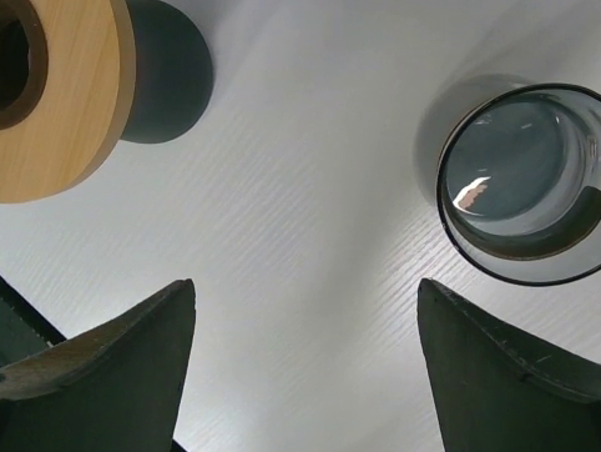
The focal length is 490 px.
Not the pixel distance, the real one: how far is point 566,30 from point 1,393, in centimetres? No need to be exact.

around 31 cm

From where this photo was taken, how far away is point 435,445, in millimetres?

around 346 mm

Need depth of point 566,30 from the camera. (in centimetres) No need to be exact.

around 27 cm

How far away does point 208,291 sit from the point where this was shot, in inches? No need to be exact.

around 14 in

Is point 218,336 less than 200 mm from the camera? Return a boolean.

false

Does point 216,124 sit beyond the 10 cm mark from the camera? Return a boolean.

true

